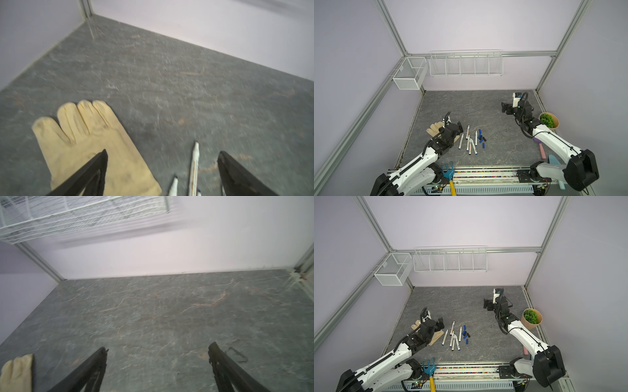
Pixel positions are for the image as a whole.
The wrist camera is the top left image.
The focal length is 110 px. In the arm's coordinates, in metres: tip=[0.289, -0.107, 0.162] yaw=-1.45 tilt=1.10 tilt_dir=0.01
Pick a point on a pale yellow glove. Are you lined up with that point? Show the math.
Pale yellow glove: pixel (88, 140)
Spot straight below the gripper: (142, 171)
Gap right in the picture ≈ -0.108 m
Gap up in the picture ≈ 0.048 m
Picture right, in the arm's axes = (cos(yaw), sin(yaw)) = (cos(-1.45), sin(-1.45)) = (0.121, -0.993)
Picture up, in the arm's axes = (-sin(yaw), cos(yaw)) = (0.993, 0.121)
Move = gap right × picture right + gap up × picture up = -0.108 × (0.121, -0.993) + 0.048 × (0.993, 0.121) = (0.035, 0.113) m
Goal = tip + move = (0.289, -0.107) + (0.035, 0.113) = (0.324, 0.006) m
Distance to move = √(0.035² + 0.113²) = 0.118 m
Lined up (within 0.02 m)? 0.118 ≥ 0.02, so no
